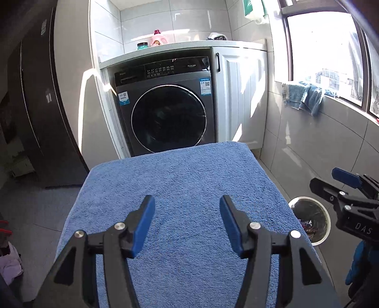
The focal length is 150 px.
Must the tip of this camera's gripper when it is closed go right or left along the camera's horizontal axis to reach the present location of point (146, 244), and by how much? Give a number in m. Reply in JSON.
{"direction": "left", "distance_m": 0.080}

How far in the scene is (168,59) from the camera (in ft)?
2.358

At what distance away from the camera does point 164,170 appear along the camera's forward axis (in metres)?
0.437

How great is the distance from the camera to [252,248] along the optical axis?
0.061 m

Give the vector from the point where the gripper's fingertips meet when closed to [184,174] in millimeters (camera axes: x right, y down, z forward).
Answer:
(-10, 8, 274)

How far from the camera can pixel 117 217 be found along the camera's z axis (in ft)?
0.996

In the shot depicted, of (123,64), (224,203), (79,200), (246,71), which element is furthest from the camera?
(246,71)

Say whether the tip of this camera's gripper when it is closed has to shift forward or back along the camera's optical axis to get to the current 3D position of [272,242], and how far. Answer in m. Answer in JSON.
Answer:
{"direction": "back", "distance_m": 0.067}

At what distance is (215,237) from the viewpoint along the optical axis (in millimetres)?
246

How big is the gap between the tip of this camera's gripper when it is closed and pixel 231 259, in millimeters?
175

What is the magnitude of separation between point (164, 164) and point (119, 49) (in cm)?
130.5

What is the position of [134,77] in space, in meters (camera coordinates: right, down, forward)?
(-0.315, -0.495, 0.728)

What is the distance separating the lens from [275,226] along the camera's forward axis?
23.4 centimetres

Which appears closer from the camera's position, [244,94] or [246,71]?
[246,71]

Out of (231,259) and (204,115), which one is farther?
(204,115)

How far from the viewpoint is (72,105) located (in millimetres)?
683

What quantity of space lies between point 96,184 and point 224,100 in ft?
2.857

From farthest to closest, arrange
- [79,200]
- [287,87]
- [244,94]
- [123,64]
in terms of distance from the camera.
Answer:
1. [244,94]
2. [123,64]
3. [287,87]
4. [79,200]

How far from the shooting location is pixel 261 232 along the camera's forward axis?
68 mm

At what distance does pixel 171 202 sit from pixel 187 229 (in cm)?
8.4

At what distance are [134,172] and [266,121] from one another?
39.81 inches

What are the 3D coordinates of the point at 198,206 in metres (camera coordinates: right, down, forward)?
(0.024, 0.104, 0.315)

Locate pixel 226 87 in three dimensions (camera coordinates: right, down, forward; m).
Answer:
(0.252, -0.469, 0.834)

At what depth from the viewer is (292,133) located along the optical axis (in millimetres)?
705

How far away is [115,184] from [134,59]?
0.751 metres

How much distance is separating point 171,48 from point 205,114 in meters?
0.474

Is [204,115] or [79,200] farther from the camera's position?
[204,115]
